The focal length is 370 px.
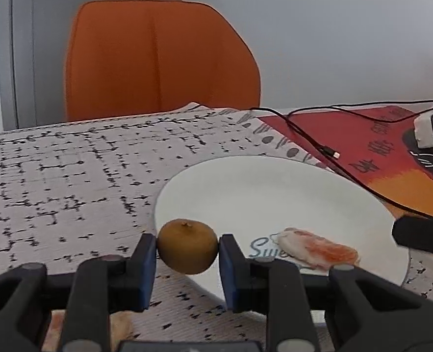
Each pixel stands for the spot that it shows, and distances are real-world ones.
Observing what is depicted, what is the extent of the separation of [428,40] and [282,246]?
0.733 meters

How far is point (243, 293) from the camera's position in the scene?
3.88 inches

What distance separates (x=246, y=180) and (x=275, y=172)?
0.032 m

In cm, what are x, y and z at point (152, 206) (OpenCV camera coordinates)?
(-5.9, 2.8, 33.2)

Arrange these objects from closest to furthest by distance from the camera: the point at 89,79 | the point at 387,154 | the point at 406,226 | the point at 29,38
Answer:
the point at 406,226, the point at 387,154, the point at 89,79, the point at 29,38

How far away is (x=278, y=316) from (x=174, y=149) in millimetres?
364

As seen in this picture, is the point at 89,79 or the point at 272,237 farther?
the point at 89,79

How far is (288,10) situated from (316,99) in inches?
12.18

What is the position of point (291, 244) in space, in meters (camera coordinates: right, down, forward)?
(0.060, 0.054, 0.284)

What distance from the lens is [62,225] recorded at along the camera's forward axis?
0.284m

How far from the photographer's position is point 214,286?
214mm

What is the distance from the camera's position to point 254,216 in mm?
328

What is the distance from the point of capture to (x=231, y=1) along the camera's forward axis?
133.5 centimetres

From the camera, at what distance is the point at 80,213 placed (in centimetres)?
30.1

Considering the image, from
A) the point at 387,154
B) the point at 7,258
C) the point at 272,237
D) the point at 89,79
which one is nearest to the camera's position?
the point at 7,258

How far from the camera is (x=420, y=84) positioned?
775mm

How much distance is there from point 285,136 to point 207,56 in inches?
17.06

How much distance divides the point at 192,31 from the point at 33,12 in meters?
0.959

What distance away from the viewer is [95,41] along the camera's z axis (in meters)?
0.646

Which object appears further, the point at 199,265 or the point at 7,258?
the point at 7,258

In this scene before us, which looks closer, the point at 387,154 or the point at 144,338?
the point at 144,338

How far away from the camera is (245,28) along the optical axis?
1.308 metres

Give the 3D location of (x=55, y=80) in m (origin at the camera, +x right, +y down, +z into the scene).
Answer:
(-0.734, -0.435, 1.518)
